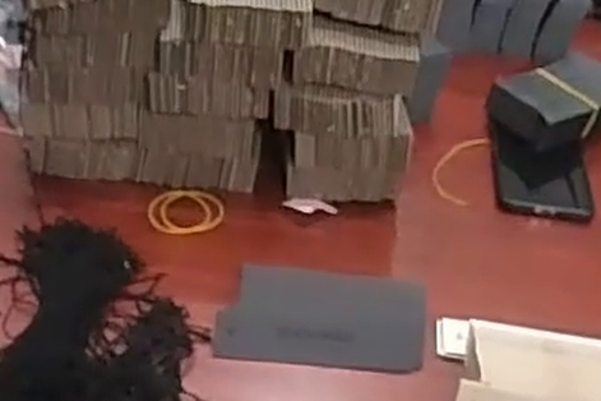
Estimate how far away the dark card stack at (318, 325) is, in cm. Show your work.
Edges: (216, 314), (426, 333)
True size ≈ 14.3 cm
Apparent size = sqrt((426 - 216)^2 + (333 - 314)^2) = 211 px
Focal length ≈ 950 px
Distance from the camera = focal length * true size / apparent size = 950 * 14.3 / 211 = 64.4 cm
